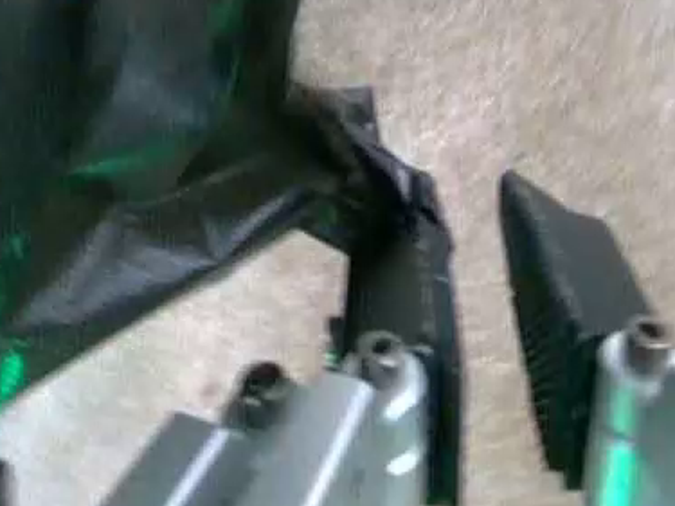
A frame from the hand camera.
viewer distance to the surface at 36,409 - 51.2 centimeters
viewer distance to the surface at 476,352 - 36.1 centimeters
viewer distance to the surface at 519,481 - 32.5 centimeters
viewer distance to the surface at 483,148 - 40.7 centimeters
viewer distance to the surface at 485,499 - 32.9 centimeters
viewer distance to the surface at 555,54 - 40.6 centimeters
